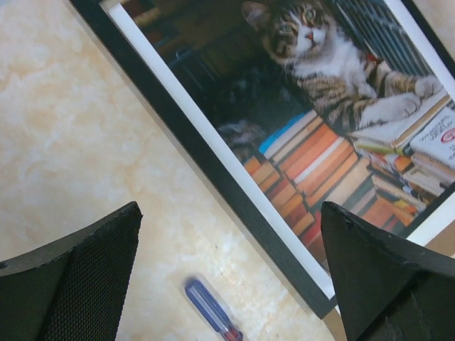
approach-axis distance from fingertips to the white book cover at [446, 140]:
20.5 centimeters
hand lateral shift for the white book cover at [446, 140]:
right 28.1 centimeters
